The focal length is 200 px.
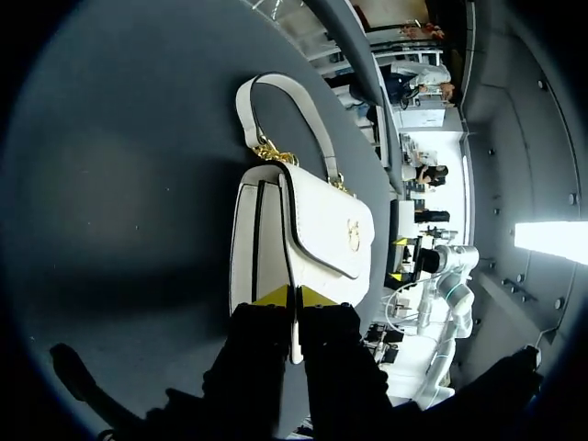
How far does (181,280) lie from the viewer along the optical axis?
0.104 metres

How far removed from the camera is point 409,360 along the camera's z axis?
3719 millimetres

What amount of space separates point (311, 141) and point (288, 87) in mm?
77

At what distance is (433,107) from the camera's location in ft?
10.126

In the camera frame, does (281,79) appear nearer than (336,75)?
Yes

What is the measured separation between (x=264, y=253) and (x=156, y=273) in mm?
72

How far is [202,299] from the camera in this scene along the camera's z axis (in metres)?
0.117

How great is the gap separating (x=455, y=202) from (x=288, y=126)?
18.317 ft

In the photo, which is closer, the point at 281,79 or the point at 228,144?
the point at 228,144

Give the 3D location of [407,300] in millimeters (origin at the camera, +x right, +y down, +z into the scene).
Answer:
(2781, 2014, 3867)

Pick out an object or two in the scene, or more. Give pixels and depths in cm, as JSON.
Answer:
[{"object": "bag", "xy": [312, 220], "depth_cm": 13.0}]

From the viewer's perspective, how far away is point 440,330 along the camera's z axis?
3.207m

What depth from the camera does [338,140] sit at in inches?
12.26

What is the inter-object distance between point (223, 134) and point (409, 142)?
597.2cm

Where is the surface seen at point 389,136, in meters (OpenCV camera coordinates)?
(0.688, -0.594, 1.197)

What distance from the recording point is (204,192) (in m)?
0.119

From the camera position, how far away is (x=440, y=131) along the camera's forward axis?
12.529 feet

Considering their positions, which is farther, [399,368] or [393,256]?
[399,368]
